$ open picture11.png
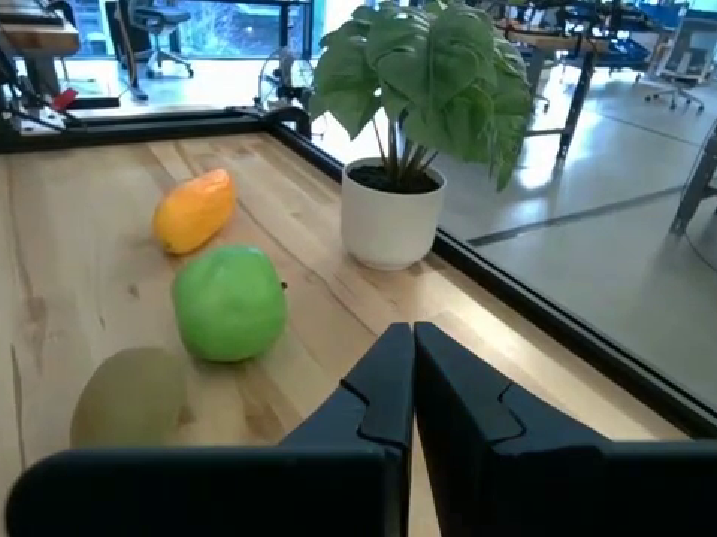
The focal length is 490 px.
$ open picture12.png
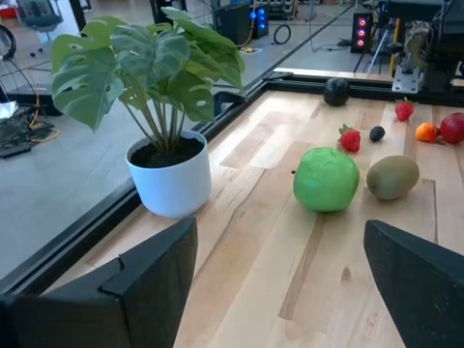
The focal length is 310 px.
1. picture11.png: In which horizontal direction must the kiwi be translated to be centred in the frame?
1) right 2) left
1
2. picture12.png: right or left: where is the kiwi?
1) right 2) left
1
